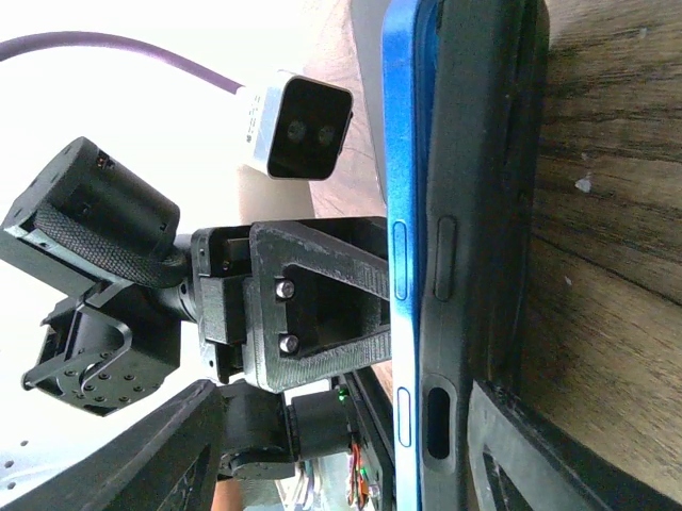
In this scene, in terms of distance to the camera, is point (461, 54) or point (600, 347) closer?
point (461, 54)

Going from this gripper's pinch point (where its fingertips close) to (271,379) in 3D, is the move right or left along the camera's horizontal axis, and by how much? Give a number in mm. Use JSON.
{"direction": "left", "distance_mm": 28}

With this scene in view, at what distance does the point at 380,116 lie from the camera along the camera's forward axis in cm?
24.6

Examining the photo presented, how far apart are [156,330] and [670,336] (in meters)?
0.243

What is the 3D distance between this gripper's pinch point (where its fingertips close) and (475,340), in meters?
0.034

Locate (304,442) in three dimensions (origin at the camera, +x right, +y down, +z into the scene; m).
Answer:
(-0.033, 0.179, 0.397)

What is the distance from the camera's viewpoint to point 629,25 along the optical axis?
3.98 inches

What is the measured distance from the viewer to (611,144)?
10.9 cm

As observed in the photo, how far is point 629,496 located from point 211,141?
2.034ft

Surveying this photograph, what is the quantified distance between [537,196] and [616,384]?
0.062 m

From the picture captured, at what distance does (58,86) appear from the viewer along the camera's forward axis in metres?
0.532

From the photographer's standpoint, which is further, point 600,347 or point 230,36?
point 230,36

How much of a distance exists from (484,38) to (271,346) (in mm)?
124

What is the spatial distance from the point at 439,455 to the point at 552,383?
2.31 inches

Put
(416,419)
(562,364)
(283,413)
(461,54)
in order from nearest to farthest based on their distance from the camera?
(461,54)
(416,419)
(562,364)
(283,413)

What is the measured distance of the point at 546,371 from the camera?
14.5 cm

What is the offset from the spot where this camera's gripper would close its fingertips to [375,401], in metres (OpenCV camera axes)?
(0.032, 0.098, 0.281)

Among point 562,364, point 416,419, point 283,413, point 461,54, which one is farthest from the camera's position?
point 283,413

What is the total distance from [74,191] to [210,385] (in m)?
0.143

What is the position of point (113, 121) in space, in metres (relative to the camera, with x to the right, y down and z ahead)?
(-0.306, -0.182, 0.560)

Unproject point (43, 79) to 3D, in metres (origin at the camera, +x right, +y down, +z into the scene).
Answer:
(-0.378, -0.225, 0.525)

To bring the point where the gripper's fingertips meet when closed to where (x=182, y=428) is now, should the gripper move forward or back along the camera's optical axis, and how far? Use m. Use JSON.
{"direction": "back", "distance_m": 0.023}

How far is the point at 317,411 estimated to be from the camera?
1.335ft

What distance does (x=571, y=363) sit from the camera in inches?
5.21

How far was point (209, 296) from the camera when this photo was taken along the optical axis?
0.165 meters

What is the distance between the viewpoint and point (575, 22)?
11.6 centimetres

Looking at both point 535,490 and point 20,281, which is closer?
point 535,490
